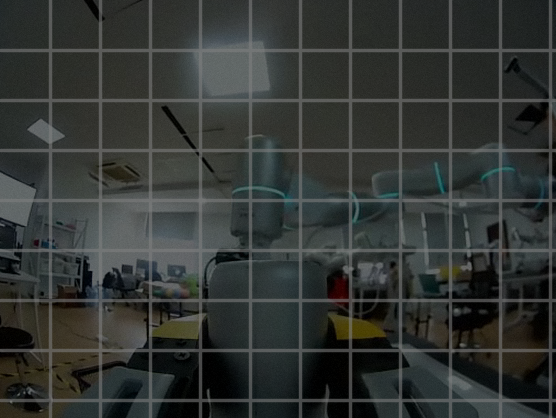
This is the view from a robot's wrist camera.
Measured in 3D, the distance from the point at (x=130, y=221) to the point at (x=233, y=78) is 5.06 meters.
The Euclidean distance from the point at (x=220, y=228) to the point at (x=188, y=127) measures 2.81 meters.
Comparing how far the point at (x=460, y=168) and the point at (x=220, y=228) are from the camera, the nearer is the point at (x=460, y=168).
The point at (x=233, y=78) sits 1.80 meters from the camera.
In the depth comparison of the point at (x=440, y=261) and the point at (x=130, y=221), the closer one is the point at (x=440, y=261).
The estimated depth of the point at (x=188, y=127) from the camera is 2.54 meters.
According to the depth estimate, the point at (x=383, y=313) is 3.84 meters from the camera.
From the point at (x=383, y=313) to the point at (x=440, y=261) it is 1.72 meters.
